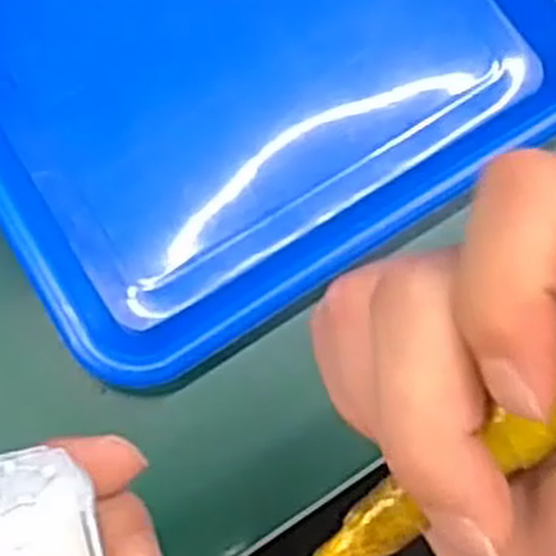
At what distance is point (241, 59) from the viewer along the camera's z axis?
414 millimetres

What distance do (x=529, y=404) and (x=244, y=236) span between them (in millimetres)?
223

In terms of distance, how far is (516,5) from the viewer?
40.6cm

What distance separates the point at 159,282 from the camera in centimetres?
38.1

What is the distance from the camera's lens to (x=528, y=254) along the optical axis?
176mm

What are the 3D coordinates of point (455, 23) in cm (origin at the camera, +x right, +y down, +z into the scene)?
(7.7, -11.0, 41.0)

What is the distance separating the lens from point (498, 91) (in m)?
0.391

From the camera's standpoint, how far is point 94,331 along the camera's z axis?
1.182 feet

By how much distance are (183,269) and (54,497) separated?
0.187 m

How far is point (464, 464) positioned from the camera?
18.8cm

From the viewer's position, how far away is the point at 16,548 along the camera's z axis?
0.653 ft

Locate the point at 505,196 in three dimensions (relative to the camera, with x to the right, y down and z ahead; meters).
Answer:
(0.041, -0.016, 0.180)

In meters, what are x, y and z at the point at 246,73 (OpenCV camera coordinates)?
(-0.014, -0.090, 0.412)

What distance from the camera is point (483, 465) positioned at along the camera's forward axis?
0.627 feet
